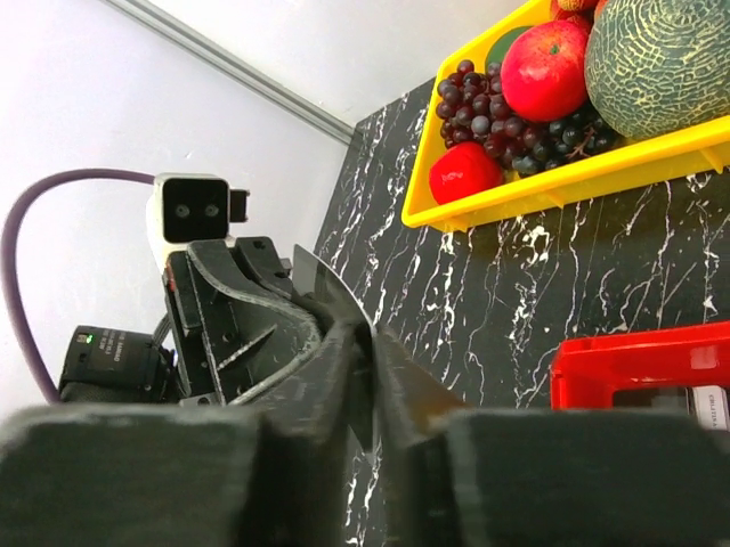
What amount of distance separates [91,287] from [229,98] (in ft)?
1.387

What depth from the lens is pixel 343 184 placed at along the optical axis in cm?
89.0

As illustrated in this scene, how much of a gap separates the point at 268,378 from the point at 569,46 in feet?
1.121

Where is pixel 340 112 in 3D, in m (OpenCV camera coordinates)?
(-0.061, -0.346, 0.929)

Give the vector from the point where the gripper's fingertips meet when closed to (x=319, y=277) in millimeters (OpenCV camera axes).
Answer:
(-19, -20, 37)

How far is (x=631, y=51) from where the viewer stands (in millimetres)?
284

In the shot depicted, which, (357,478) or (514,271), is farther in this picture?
(357,478)

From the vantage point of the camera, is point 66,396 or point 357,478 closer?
point 66,396

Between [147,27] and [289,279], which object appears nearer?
[289,279]

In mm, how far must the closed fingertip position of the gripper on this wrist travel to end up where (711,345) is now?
195

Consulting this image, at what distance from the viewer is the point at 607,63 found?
11.79 inches

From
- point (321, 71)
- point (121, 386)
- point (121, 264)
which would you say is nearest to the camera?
point (121, 386)

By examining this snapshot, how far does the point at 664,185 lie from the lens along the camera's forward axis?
0.353m

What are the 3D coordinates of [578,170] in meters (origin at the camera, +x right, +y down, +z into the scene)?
(0.164, -0.085, 0.348)

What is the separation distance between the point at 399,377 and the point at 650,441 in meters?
0.067

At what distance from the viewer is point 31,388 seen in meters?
0.675

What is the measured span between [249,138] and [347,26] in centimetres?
29.3

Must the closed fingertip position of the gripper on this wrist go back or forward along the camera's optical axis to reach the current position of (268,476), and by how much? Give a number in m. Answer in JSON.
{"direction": "back", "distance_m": 0.103}

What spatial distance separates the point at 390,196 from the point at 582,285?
0.391 m

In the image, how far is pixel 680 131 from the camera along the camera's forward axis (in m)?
0.289

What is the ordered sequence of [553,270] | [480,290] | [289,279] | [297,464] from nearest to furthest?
1. [297,464]
2. [289,279]
3. [553,270]
4. [480,290]

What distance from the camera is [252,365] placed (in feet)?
0.739

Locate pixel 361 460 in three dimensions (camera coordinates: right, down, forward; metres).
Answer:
(-0.010, 0.221, 0.539)

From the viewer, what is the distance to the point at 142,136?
2.518 ft

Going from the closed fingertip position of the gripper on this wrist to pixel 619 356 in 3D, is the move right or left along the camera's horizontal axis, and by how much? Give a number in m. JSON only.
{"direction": "right", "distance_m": 0.151}

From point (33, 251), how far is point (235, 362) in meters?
0.657

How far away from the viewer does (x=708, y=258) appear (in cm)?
30.8
